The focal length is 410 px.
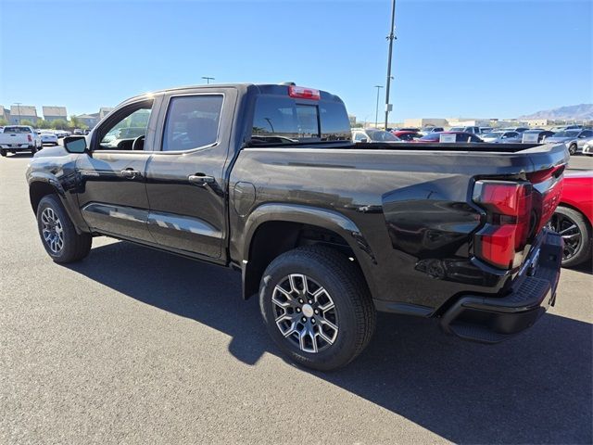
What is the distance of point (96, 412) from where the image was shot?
242 cm

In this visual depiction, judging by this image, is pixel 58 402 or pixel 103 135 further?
pixel 103 135

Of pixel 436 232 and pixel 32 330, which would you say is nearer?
pixel 436 232

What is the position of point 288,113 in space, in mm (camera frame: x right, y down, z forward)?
(-69, -953, 3596)

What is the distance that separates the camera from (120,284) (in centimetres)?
436

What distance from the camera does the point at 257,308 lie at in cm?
384

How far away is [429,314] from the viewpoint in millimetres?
2373

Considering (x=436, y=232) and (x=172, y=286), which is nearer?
(x=436, y=232)

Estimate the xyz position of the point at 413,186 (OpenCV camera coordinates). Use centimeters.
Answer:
(63, -19, 222)

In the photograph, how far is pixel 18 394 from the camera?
2568mm

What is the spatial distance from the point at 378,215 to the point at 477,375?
4.56 ft

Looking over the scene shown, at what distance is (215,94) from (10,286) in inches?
118

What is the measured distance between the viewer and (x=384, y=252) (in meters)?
2.40

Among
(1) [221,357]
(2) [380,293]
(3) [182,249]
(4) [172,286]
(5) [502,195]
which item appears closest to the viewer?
(5) [502,195]

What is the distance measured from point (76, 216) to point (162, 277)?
3.84ft

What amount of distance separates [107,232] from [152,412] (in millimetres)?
2432

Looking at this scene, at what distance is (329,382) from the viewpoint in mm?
2736

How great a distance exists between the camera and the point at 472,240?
82.8 inches

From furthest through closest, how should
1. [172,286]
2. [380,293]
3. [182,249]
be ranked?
[172,286] > [182,249] > [380,293]

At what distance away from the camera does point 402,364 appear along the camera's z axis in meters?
2.94

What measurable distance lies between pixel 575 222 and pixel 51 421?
5.04m

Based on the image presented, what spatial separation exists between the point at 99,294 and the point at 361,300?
280cm

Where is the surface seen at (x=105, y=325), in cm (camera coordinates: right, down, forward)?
(-161, 87, 345)
